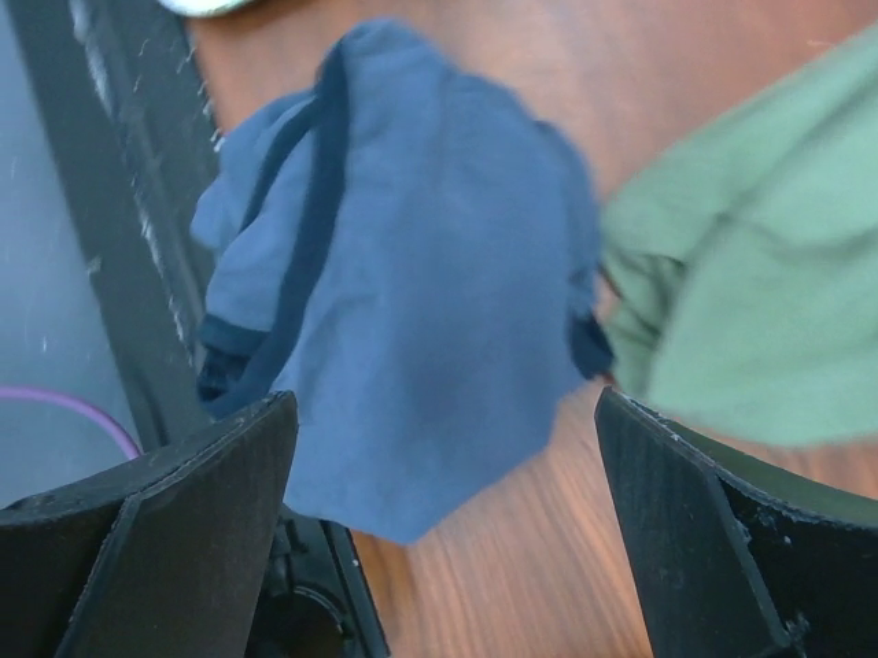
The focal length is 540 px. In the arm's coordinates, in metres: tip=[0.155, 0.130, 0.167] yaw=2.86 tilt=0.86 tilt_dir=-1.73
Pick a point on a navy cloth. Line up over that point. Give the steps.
Navy cloth: pixel (398, 225)
Where the gripper would land: (477, 371)
Gap right in the picture ≈ -0.029 m
Gap up in the picture ≈ 0.061 m
Picture right, in the arm's axes = (cos(yaw), sin(yaw)) = (cos(2.86), sin(2.86)) = (-0.961, 0.278)
Picture up, in the arm's axes = (-sin(yaw), cos(yaw)) = (-0.278, -0.961)
Move = gap right * picture right + gap up * picture up = -0.029 * (-0.961, 0.278) + 0.061 * (-0.278, -0.961) = (0.011, -0.067) m
Target = tip + move = (0.155, 0.130) + (0.011, -0.067) = (0.166, 0.063) m
Distance to move = sqrt(0.011^2 + (-0.067)^2) = 0.068 m
Lined up before moving (within 0.02 m)? 0.068 >= 0.02, so no
